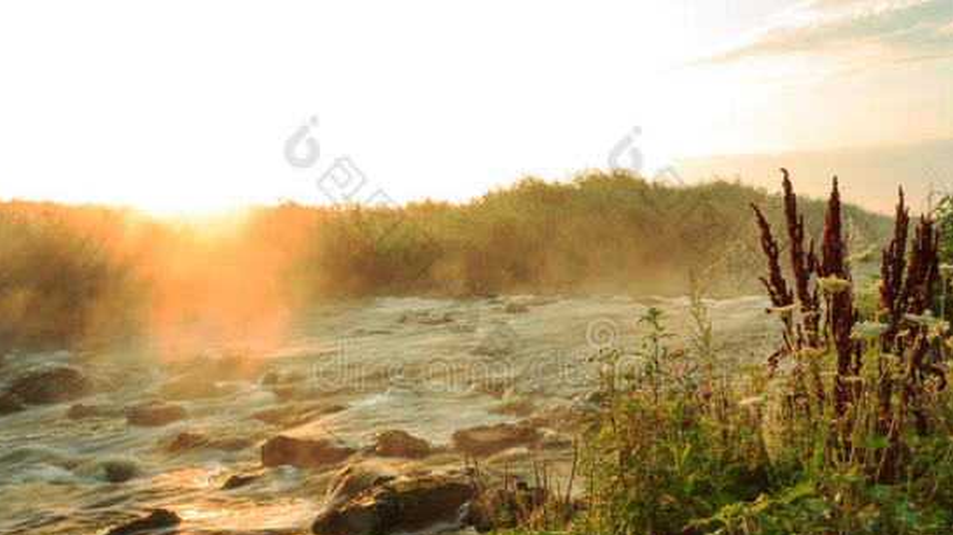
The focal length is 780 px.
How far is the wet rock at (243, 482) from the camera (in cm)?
684.8
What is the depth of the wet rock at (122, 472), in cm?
763.3
